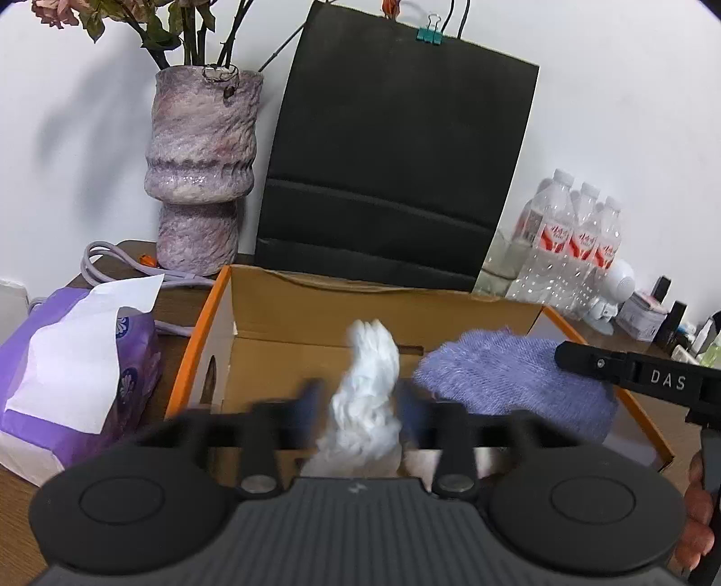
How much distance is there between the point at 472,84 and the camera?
281 millimetres

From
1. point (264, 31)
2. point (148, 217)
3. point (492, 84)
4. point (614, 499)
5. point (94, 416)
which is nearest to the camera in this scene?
point (614, 499)

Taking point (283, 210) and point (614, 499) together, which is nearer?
point (614, 499)

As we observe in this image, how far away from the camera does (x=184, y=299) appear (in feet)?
1.06

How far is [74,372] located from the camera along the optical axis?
12.1cm

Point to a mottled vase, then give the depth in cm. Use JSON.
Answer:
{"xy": [203, 171], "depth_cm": 29.9}

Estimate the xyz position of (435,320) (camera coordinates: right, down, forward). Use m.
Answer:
(0.074, 0.017, 0.322)

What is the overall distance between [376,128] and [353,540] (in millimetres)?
336

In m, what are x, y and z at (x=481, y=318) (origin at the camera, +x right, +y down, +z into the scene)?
(0.127, 0.015, 0.331)

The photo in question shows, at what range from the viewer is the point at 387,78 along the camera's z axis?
0.923 feet

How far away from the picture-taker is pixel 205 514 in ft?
0.15

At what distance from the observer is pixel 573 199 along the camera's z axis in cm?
45.0

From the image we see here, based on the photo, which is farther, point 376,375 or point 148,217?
point 148,217

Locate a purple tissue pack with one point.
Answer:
(68,369)

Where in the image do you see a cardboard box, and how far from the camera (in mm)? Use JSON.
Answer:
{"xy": [198, 333], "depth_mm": 178}

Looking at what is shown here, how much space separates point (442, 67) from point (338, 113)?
0.399ft

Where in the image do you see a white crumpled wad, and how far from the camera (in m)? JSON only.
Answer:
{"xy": [370, 387], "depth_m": 0.133}

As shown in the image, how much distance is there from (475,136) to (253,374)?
0.31 m

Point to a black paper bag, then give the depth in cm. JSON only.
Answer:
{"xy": [392, 157], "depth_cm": 31.9}

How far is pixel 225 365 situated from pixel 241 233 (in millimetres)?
241

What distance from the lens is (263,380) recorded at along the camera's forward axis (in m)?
0.26

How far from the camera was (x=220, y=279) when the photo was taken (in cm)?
23.3
